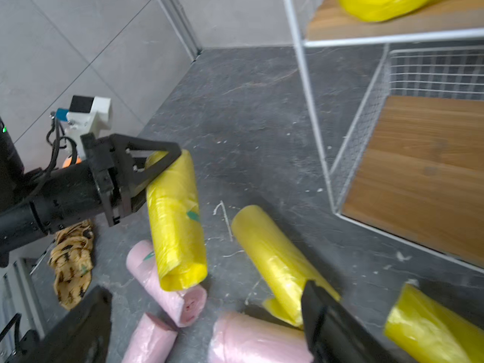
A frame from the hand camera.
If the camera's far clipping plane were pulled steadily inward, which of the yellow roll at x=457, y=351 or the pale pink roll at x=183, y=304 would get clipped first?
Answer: the pale pink roll
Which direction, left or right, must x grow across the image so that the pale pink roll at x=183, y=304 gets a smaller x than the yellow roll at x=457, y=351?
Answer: right
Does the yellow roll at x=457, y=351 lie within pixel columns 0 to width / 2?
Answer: no
